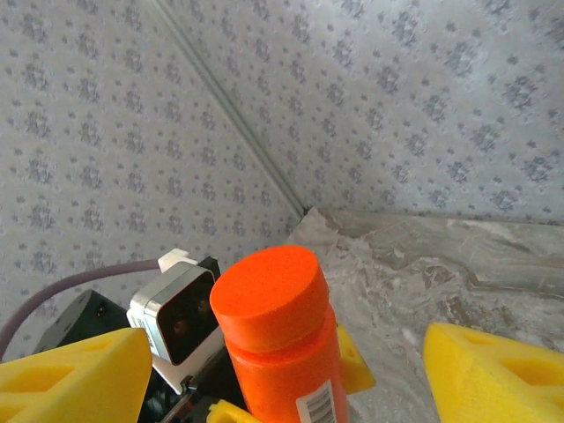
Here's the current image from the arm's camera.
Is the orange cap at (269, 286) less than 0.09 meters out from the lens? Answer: no
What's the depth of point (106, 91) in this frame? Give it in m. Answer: approximately 0.706 meters
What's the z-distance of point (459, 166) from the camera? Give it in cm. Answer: approximately 58.9 centimeters
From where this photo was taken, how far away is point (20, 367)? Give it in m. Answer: approximately 0.070 meters
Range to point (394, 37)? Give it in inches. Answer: approximately 19.7 inches
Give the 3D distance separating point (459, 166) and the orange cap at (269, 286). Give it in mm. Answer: approximately 554 millimeters
